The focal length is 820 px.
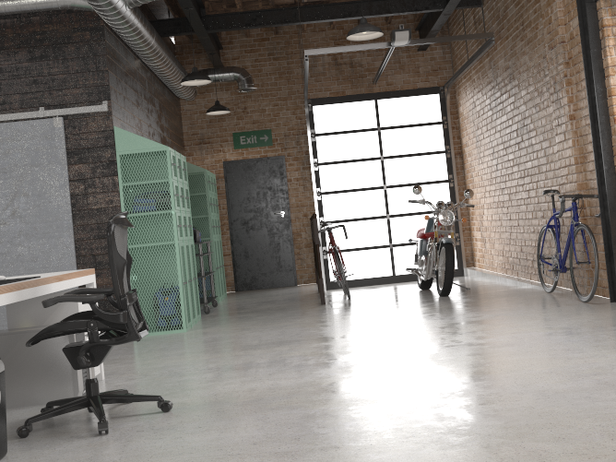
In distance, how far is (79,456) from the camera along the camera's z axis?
12.0 ft

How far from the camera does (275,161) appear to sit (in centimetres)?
1308

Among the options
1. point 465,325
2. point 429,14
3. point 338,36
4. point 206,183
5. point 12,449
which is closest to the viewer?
point 12,449

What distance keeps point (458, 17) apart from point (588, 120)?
5.42 meters

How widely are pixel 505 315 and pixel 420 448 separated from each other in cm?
385

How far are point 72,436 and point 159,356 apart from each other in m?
2.52

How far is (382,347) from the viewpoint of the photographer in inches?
231

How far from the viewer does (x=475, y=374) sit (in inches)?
179

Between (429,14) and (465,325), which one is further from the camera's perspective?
(429,14)

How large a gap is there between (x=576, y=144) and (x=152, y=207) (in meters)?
4.14

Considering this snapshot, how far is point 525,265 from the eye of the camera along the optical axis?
10.0 m

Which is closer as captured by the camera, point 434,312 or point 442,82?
point 434,312

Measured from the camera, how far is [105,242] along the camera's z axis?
8.09 metres

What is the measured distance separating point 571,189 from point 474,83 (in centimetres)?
423

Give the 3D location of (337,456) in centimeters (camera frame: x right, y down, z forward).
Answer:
(11, 88, 322)

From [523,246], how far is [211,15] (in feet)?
16.3

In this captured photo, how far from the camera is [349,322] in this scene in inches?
297

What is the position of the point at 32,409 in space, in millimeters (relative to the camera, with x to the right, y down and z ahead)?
(-1615, 1047, 4863)

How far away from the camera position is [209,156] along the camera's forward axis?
13.1 meters

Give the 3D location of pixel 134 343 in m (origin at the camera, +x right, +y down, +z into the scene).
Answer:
(-1.60, 1.04, 7.61)

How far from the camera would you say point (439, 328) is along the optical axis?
6504 mm

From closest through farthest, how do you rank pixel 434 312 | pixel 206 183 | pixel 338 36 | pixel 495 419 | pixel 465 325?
pixel 495 419 < pixel 465 325 < pixel 434 312 < pixel 206 183 < pixel 338 36

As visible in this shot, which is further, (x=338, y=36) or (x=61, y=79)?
(x=338, y=36)
